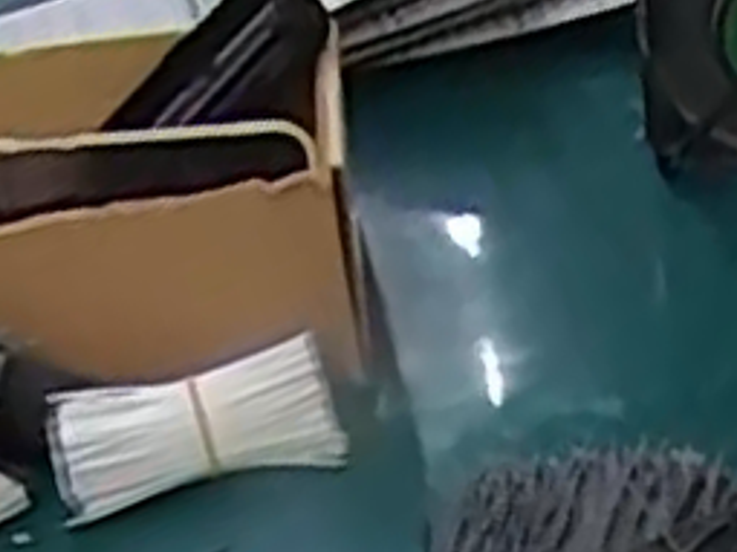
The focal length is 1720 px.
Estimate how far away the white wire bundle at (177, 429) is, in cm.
54.8
